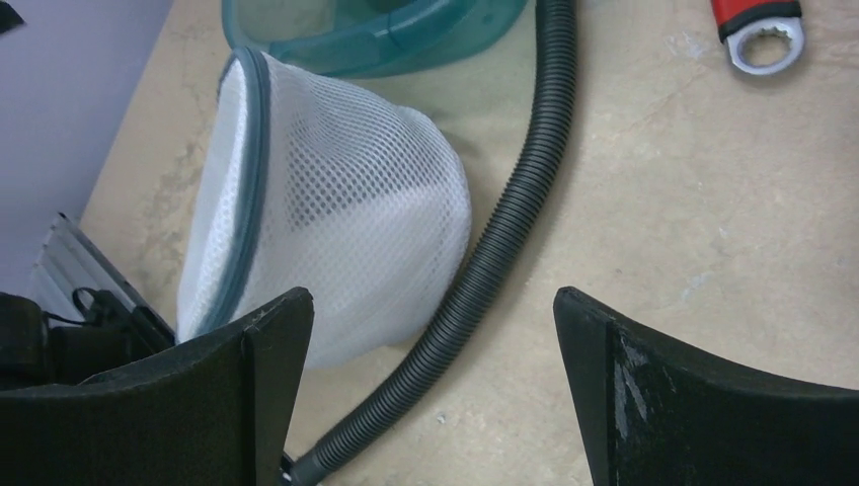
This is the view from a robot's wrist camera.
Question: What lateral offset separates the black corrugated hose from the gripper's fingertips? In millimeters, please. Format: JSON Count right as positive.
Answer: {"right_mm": -8}

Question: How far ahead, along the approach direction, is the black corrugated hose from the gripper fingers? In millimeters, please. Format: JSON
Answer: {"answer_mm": 26}

